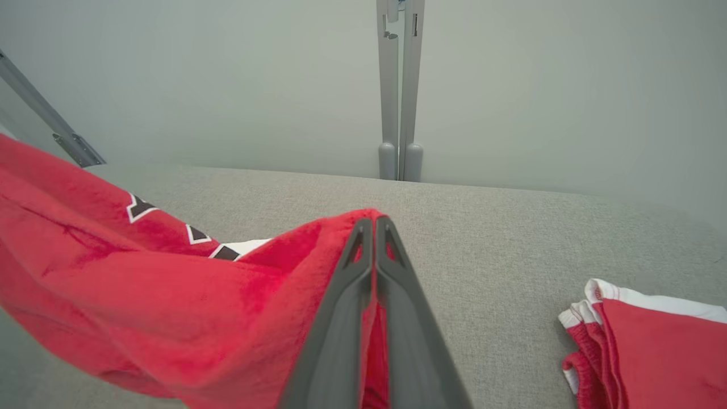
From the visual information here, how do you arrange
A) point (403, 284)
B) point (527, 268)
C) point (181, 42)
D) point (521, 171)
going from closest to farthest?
point (403, 284), point (527, 268), point (181, 42), point (521, 171)

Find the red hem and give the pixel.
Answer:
(318, 238)

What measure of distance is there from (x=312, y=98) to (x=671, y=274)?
627 mm

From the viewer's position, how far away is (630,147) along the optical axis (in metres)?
0.563

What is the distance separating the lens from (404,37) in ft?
1.622

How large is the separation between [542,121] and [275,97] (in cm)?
56.6

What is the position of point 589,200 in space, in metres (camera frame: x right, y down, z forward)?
(0.300, -0.005, 0.366)

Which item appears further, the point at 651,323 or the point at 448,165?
the point at 448,165

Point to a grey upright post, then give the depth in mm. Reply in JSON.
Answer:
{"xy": [410, 85], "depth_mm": 556}

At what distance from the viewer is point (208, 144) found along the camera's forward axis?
0.769 metres

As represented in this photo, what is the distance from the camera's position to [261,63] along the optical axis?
1.879ft

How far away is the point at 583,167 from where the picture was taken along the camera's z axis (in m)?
0.619

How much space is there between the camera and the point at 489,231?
33.4cm

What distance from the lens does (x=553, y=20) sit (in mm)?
435

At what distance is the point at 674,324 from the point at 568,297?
0.077 metres

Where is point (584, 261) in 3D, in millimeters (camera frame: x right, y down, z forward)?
(241, 63, 301)

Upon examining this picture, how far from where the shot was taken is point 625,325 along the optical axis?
7.95 inches

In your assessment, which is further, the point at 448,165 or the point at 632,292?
the point at 448,165

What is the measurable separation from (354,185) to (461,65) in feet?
1.031
